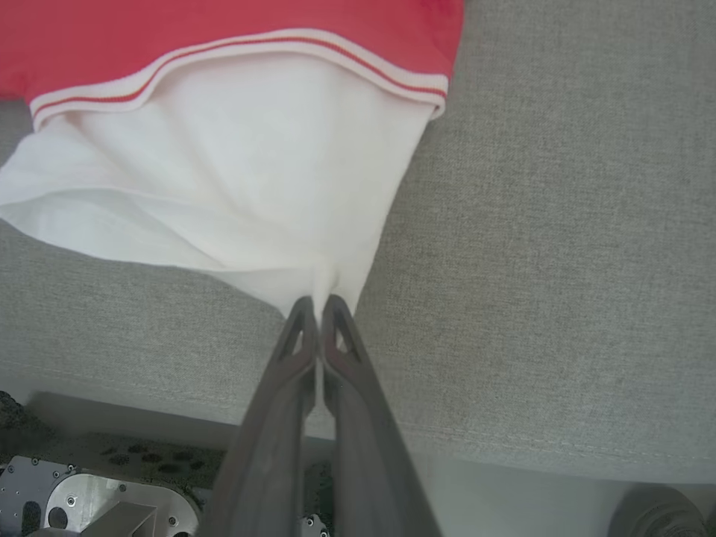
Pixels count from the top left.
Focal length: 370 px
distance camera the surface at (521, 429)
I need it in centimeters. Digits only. 16.8
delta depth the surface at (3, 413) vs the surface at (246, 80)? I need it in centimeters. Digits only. 2.6
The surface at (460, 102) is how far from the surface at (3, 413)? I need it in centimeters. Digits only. 27.9
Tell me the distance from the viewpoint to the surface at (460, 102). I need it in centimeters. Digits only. 16.9
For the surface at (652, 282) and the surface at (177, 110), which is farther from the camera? surface at (652, 282)
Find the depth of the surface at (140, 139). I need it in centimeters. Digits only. 14.0
